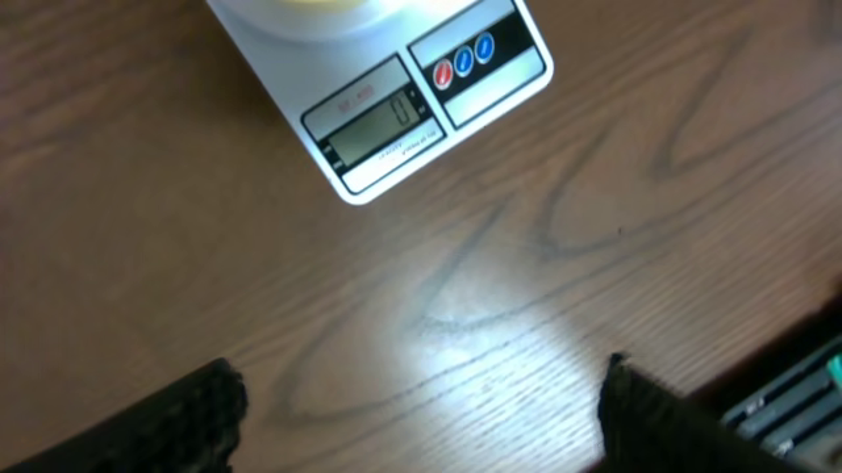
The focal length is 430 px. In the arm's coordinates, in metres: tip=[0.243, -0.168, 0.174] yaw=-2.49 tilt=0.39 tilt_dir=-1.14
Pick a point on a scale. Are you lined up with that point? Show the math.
Scale: pixel (387, 86)
Going straight down, the gripper lands at: (396, 267)
Error right in the image ~ -0.007 m
Error up in the image ~ 0.108 m
Image right, in the arm's axes = (cos(yaw), sin(yaw)) = (cos(-2.49), sin(-2.49)) = (-0.795, -0.606)
Image up, in the arm's axes = (-sin(yaw), cos(yaw)) = (0.606, -0.795)
Move = error right * image right + error up * image up = -0.007 * (-0.795, -0.606) + 0.108 * (0.606, -0.795) = (0.071, -0.082) m
Target = tip + move = (0.243, -0.168) + (0.071, -0.082) = (0.314, -0.250) m
Length of the move = sqrt(0.071**2 + (-0.082)**2) = 0.108 m
Lined up (within 0.02 m)? 0.108 >= 0.02, so no
